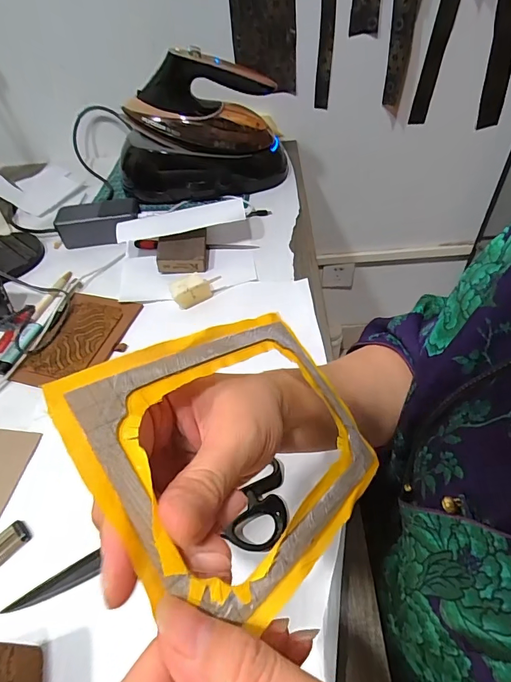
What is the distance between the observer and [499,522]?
19.7cm

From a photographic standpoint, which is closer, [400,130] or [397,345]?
[397,345]

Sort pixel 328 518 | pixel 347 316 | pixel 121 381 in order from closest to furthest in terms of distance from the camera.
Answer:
pixel 121 381 → pixel 328 518 → pixel 347 316

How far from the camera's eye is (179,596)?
12.4 cm

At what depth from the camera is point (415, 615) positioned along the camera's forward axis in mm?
249

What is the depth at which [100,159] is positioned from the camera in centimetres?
89.4

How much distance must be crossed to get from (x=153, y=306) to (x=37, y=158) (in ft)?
2.048

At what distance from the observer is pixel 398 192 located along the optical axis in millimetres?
1070

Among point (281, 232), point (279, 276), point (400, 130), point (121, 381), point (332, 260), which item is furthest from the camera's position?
point (332, 260)

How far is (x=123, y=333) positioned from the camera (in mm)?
511

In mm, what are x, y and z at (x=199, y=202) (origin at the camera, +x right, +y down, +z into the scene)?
(-104, -258, 725)

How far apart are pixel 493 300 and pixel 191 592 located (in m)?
0.224

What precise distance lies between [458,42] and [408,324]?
69.5 centimetres

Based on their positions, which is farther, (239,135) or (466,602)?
(239,135)

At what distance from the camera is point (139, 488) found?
133mm

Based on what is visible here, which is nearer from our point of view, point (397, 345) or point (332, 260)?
point (397, 345)

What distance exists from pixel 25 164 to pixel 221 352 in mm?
969

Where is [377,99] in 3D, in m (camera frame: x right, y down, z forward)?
(0.297, -0.586, 0.946)

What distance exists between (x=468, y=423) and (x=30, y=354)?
0.488m

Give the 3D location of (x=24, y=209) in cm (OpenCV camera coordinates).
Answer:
(-45.9, -26.1, 77.1)

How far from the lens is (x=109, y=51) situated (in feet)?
2.172

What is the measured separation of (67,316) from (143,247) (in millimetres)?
167

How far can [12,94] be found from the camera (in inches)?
30.81
